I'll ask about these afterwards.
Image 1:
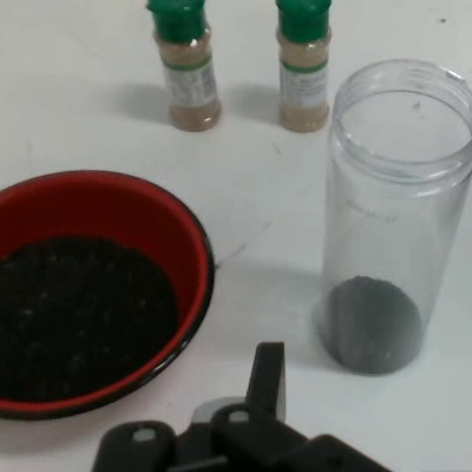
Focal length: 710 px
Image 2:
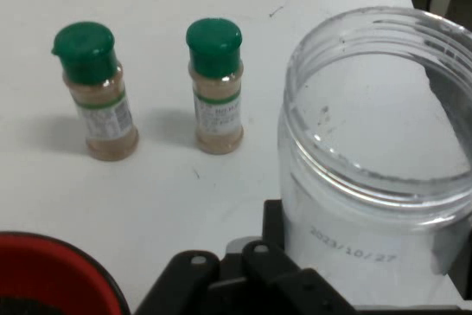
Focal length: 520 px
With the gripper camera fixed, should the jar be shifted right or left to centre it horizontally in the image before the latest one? left
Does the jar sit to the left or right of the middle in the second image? left
